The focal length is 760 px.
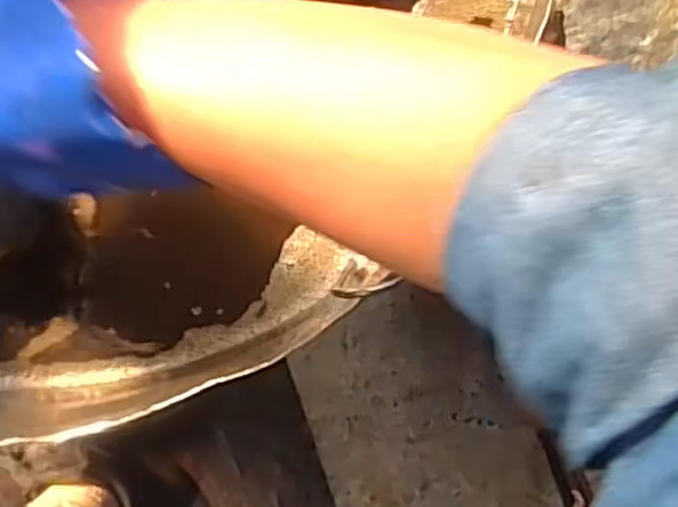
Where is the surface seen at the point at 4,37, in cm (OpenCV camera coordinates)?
(-9.0, -5.9, 21.5)

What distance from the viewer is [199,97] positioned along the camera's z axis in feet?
0.70

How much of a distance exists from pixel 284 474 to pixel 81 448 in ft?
0.70

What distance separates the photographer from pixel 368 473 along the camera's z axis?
2.640ft

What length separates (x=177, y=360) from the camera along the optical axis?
469mm

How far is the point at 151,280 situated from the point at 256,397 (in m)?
0.36

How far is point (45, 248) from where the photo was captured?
1.497 ft

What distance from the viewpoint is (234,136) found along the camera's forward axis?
0.21 meters

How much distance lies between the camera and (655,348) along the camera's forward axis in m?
0.15

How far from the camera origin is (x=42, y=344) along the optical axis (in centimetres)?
47.1

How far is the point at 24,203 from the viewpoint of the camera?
0.45 meters

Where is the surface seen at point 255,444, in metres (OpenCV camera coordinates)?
(-0.085, 0.202, 0.815)

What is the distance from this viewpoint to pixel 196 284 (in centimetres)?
46.7

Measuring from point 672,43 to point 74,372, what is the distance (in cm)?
67.0

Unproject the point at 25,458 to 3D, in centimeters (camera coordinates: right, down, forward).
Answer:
(-27.9, 18.4, 71.2)
